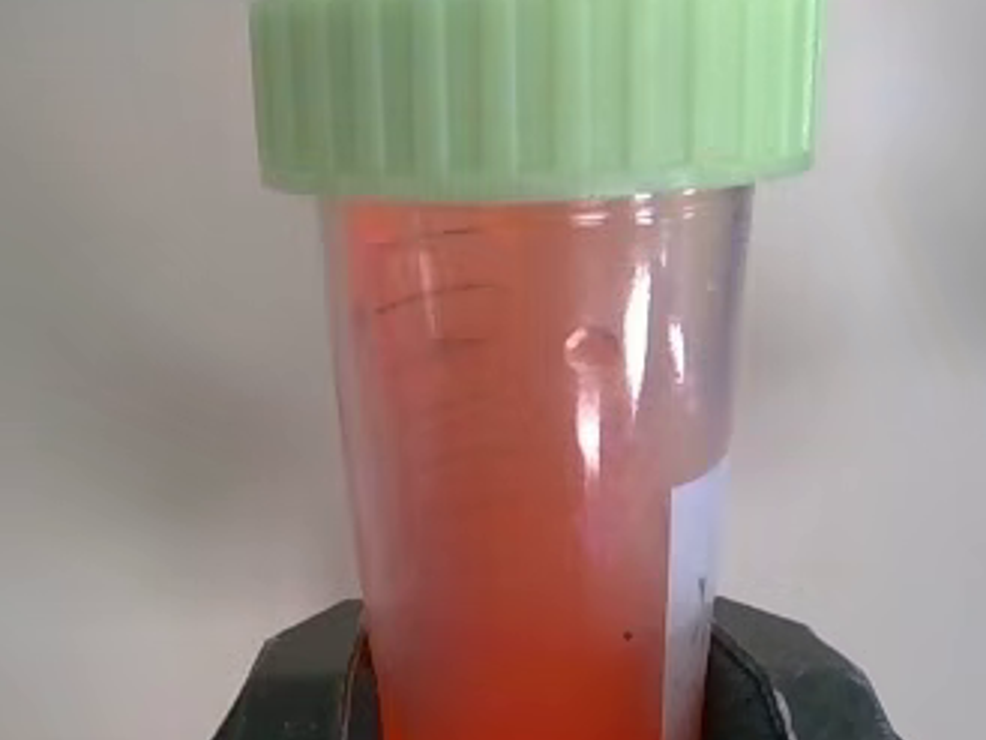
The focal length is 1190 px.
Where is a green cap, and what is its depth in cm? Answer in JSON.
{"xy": [516, 73], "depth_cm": 6.2}
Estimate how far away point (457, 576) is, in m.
0.07
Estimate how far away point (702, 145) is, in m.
0.07
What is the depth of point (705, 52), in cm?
6.3
